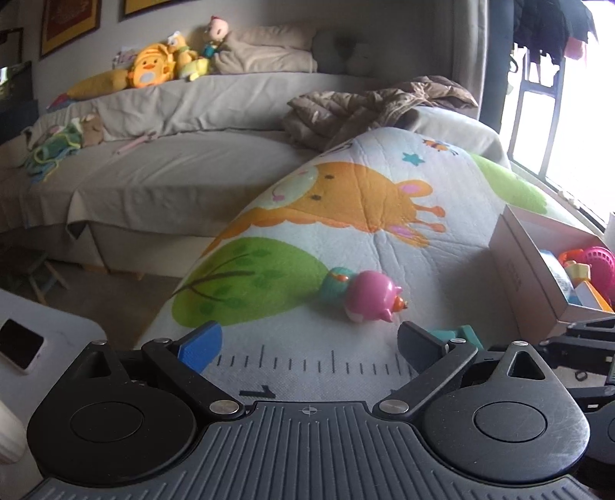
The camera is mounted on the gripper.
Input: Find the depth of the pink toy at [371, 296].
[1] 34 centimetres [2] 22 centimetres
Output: 2
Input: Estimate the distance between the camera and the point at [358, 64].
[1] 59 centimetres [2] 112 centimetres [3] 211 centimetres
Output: 2
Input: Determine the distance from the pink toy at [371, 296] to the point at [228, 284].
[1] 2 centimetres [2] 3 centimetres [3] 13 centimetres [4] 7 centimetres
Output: 3
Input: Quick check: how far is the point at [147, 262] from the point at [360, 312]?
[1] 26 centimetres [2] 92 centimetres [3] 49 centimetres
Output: 2
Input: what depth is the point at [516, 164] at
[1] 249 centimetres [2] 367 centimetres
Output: 1
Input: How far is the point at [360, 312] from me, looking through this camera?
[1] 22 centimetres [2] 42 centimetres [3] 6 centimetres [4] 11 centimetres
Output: 1
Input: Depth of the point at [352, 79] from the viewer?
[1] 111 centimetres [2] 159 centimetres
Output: 1
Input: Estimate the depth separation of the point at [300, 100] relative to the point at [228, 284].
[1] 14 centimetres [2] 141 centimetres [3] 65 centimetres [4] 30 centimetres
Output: 3
